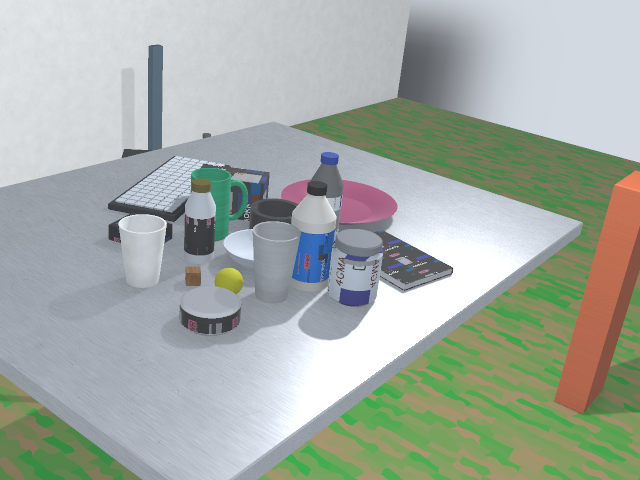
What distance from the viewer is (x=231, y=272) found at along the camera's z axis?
1119mm

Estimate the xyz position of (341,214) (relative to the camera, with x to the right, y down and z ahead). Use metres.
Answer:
(0.042, -0.049, 1.461)

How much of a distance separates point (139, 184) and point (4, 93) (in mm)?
2288

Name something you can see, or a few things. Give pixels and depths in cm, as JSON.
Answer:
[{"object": "cup", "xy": [142, 248], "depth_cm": 109.9}, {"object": "bottle", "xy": [313, 239], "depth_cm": 113.9}]

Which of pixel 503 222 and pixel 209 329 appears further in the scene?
pixel 503 222

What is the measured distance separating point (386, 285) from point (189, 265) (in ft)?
1.046

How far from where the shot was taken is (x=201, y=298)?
1054 mm

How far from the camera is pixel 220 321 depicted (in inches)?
40.32

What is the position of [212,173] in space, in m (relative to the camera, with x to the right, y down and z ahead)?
(-0.188, -0.116, 1.318)

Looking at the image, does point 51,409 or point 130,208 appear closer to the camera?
point 51,409

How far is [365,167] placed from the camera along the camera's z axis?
5.712 ft

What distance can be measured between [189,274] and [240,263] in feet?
0.305

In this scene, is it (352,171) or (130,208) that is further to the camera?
(352,171)

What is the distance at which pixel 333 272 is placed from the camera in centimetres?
113.8

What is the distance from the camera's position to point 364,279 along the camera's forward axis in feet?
3.682

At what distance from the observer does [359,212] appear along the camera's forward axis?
4.853ft

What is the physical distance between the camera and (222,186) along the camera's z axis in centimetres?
126.9

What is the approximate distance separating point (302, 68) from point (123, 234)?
417.7 centimetres
